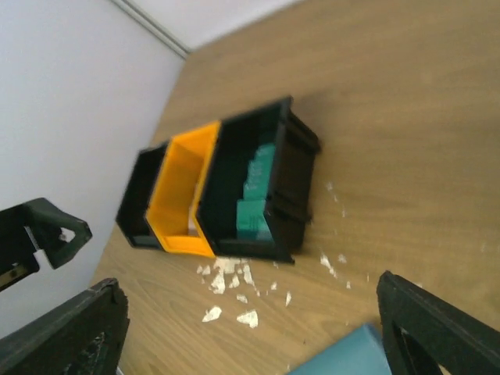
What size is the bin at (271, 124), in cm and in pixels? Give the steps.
Physical size ≈ 18.1 cm
Edges: (247, 256), (269, 104)
Size in the image = √((269 - 247)² + (256 - 104)²) = 154 px
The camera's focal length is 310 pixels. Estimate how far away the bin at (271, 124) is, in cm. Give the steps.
Distance from the camera = focal length · physical size / size in the image = 310 · 18.1 / 154 = 36.4 cm
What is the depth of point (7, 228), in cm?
25.6
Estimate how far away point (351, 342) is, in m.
0.254
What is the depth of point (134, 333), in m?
0.509
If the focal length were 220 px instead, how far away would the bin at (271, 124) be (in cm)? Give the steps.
Distance from the camera = focal length · physical size / size in the image = 220 · 18.1 / 154 = 25.9 cm
